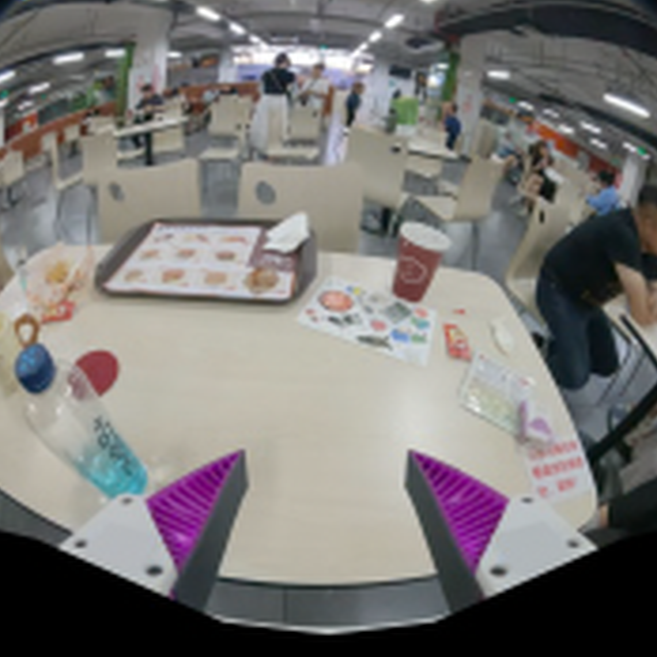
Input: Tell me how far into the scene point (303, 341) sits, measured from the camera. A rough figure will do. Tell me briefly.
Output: Point (303, 341) sits about 47 cm away.
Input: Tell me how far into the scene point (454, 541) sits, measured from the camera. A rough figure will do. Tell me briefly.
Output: Point (454, 541) sits about 8 cm away.
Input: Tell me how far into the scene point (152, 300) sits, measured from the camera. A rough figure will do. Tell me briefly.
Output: Point (152, 300) sits about 50 cm away.
